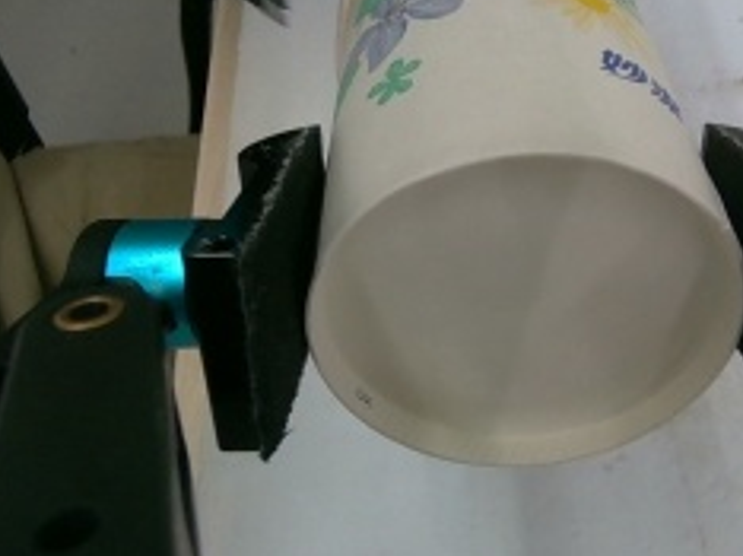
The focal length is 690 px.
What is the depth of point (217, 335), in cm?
7.3
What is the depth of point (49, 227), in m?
0.361
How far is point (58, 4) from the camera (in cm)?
122.4
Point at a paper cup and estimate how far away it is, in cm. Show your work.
Position in the image: (528, 300)
Opposite edges: (321, 246), (675, 105)
Apparent span = √((675 - 321)² + (246 - 105)²) = 381 px
Physical span ≈ 4.8 cm
Distance from the camera = focal length × physical span / apparent span = 690 × 4.8 / 381 = 8.7 cm
